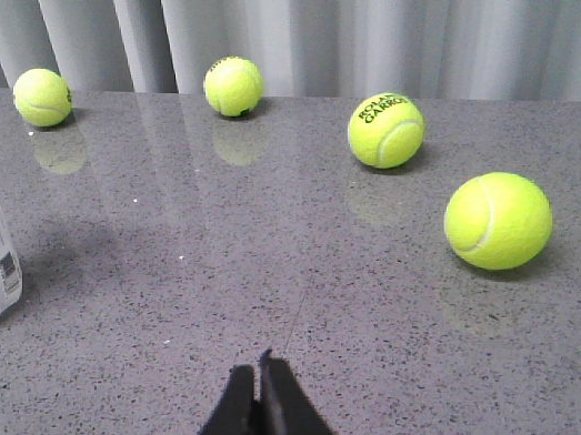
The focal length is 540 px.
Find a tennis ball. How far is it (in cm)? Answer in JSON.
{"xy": [497, 215], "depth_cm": 34.7}
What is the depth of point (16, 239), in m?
0.475
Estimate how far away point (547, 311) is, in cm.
34.2
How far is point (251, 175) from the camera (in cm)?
52.5
